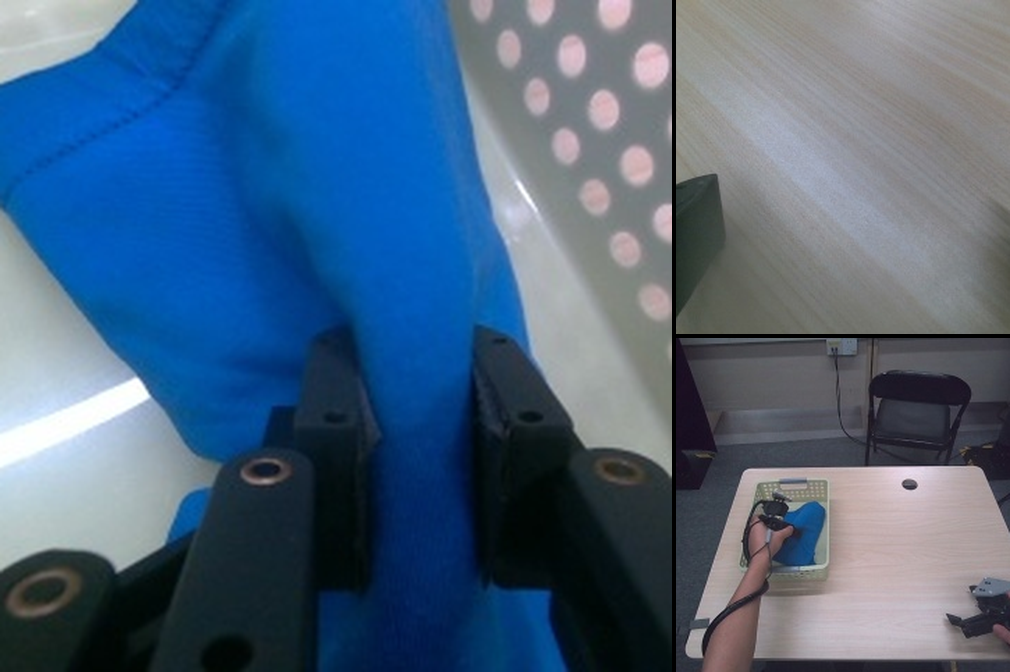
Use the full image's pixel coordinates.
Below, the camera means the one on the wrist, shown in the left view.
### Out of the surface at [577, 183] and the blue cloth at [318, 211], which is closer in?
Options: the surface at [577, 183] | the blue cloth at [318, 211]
the blue cloth at [318, 211]

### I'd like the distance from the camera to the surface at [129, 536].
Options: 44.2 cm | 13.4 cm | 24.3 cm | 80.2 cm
13.4 cm

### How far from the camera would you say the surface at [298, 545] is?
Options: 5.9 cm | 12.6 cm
5.9 cm

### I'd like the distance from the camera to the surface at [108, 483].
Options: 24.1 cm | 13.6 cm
13.6 cm

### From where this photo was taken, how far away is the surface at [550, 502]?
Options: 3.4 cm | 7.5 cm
7.5 cm

